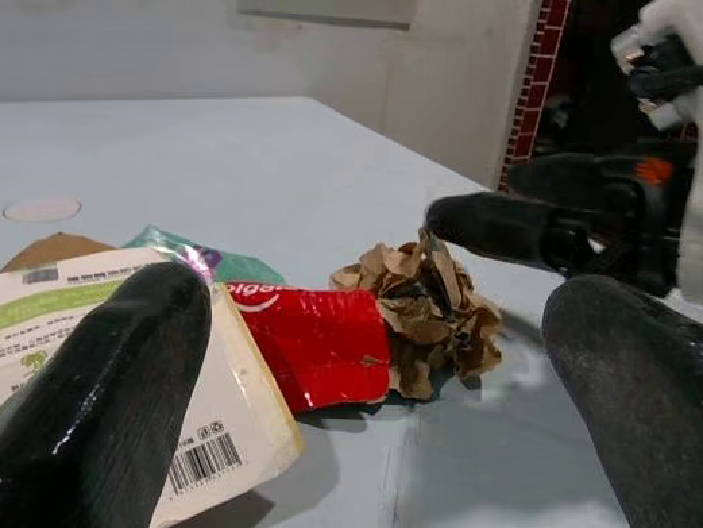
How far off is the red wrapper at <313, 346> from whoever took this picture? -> Roughly 23.4 centimeters.
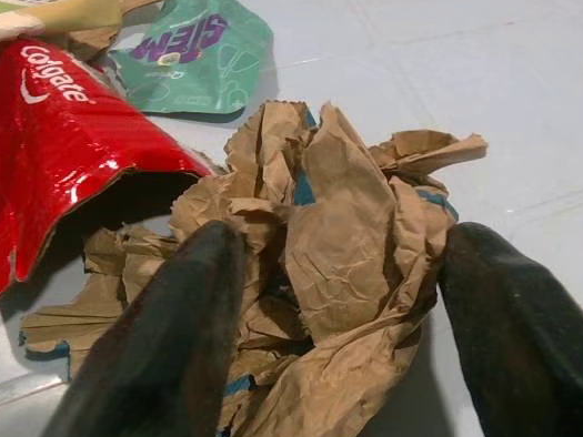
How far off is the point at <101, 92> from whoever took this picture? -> Roughly 13.4 centimeters.
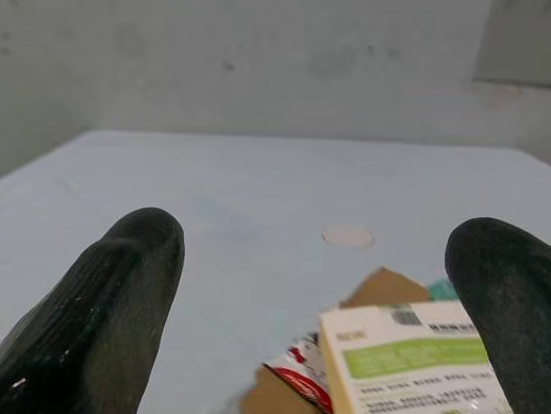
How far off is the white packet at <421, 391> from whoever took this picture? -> Roughly 17.8 centimeters.
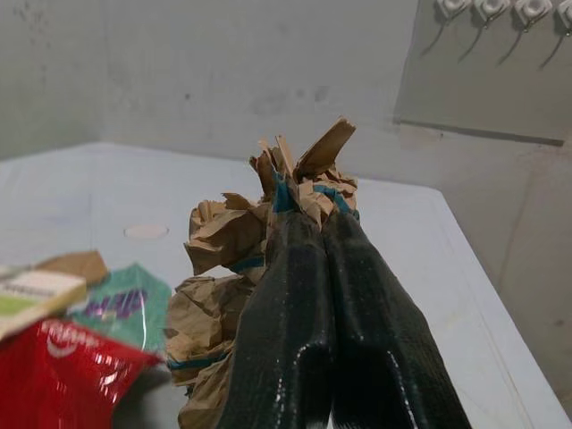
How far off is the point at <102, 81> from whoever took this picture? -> Roughly 83.6 centimeters.
